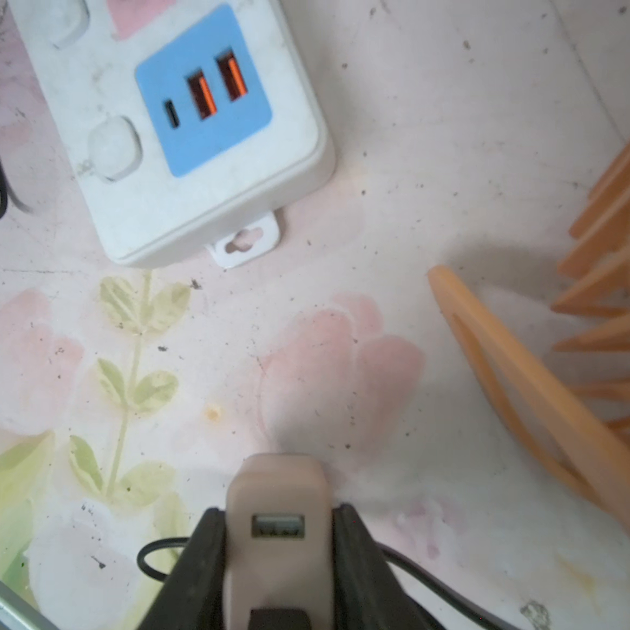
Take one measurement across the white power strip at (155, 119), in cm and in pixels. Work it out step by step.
True span ≈ 7.8 cm
Endpoints: (68, 153), (301, 63)
Span in pixels = sqrt((301 - 68)^2 + (153 - 63)^2) = 250 px
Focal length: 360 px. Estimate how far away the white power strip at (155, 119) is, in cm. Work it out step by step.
Depth = focal length * true span / span in pixels = 360 * 7.8 / 250 = 11.2 cm
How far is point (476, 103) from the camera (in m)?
0.115
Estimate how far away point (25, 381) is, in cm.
16.4
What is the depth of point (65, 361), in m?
0.158
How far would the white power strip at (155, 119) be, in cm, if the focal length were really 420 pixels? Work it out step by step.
Depth = focal length * true span / span in pixels = 420 * 7.8 / 250 = 13.1 cm
